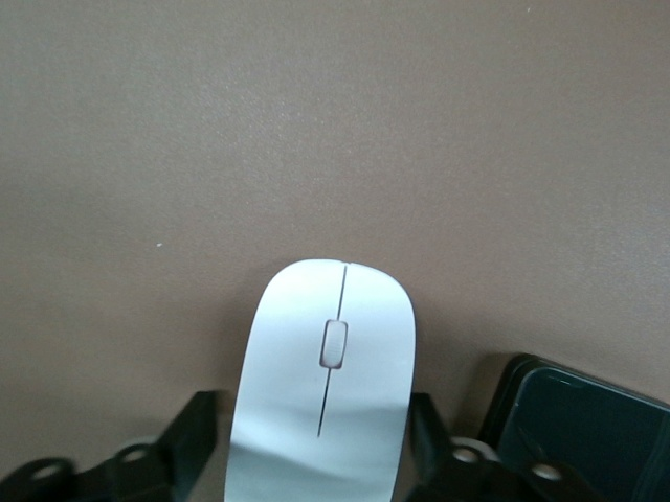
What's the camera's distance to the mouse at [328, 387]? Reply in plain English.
From the viewpoint of this photo, the mouse at [328, 387] is 13.6 cm away.
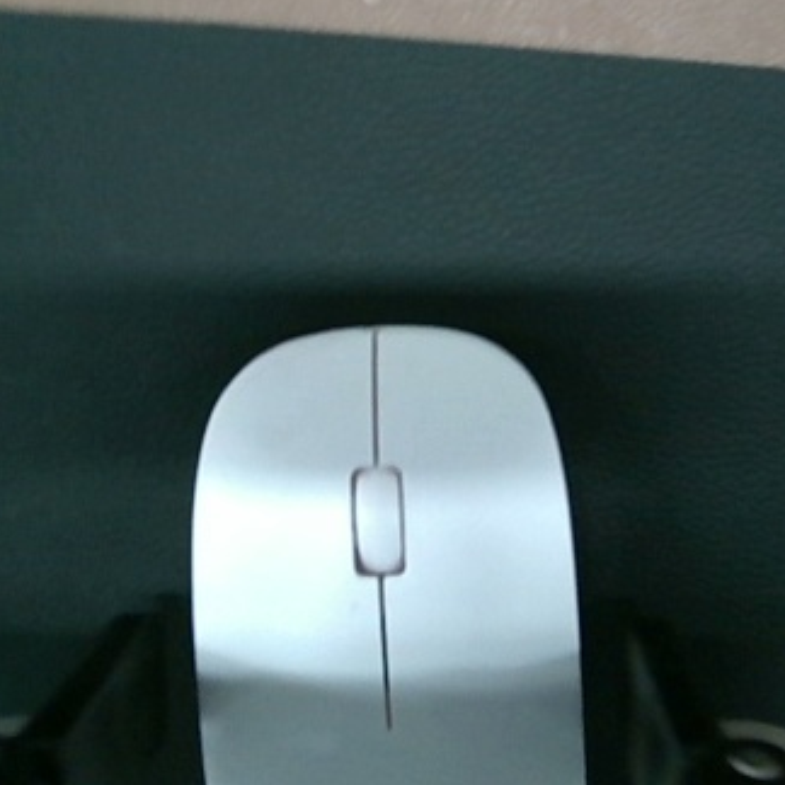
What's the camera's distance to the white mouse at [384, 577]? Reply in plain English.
From the viewpoint of this photo, the white mouse at [384, 577] is 13.1 cm away.
